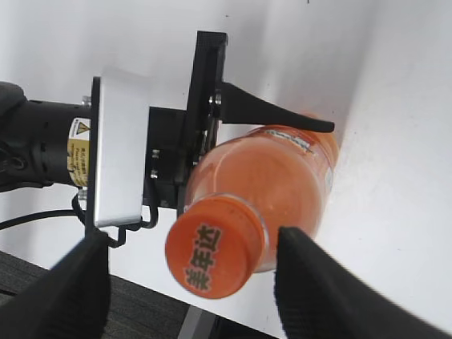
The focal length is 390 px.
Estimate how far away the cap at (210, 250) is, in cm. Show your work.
Physical span ~ 3.6 cm
Edge pixels: (179, 283), (252, 209)
Span in pixels = sqrt((252 - 179)**2 + (283 - 209)**2) = 104 px
Depth = focal length * physical span / span in pixels = 390 * 3.6 / 104 = 13.5 cm
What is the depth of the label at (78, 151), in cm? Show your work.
Physical span ~ 4.6 cm
Edge pixels: (77, 185), (79, 118)
Span in pixels = sqrt((79 - 77)**2 + (185 - 118)**2) = 67 px
Depth = focal length * physical span / span in pixels = 390 * 4.6 / 67 = 26.8 cm
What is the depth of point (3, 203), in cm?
47.1
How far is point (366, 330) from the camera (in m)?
0.07
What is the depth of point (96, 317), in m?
0.11
